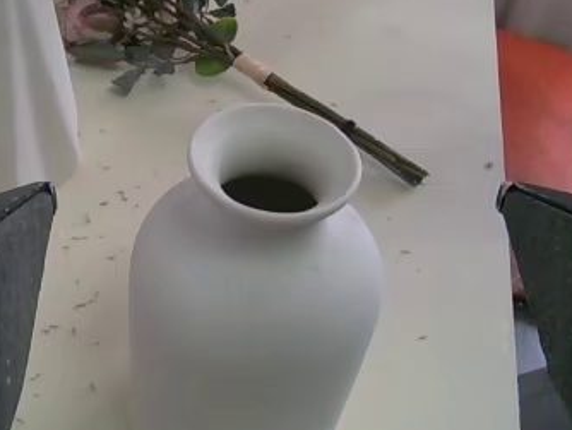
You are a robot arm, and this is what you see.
How much further away from here is the surface at <280, 59> than the surface at <146, 136>, in centimetres?
8 centimetres
which one closer to camera, the surface at <482, 358> or the surface at <0, 362>?
the surface at <0, 362>
Quick one: depth of the surface at <281, 232>, in centimetres?
17 centimetres
